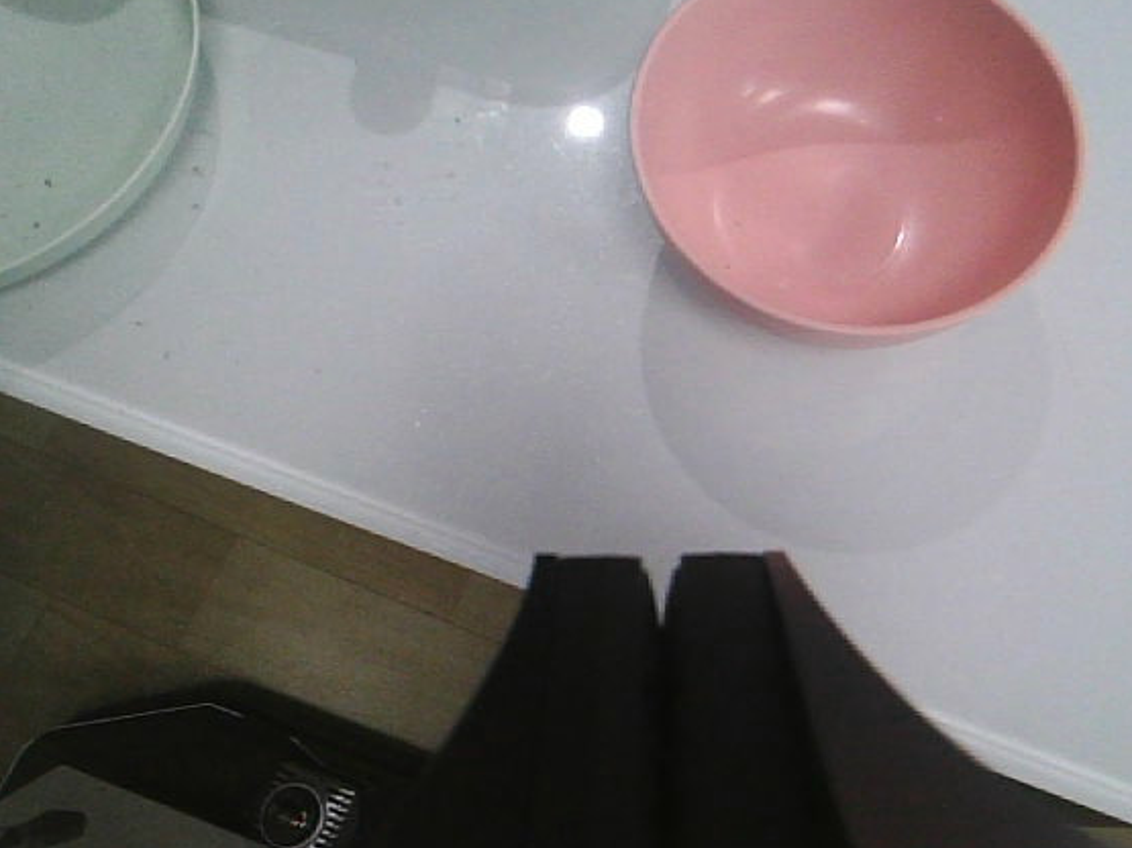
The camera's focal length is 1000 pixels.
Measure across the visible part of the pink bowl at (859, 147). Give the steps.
True size ≈ 13.2 cm
Edge pixels: (654, 40), (1057, 242)
Size in the image = sqrt((1057 - 654)^2 + (242 - 40)^2) = 451 px
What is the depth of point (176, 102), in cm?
35.7
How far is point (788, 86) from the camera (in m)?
0.348
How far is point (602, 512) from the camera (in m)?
0.316
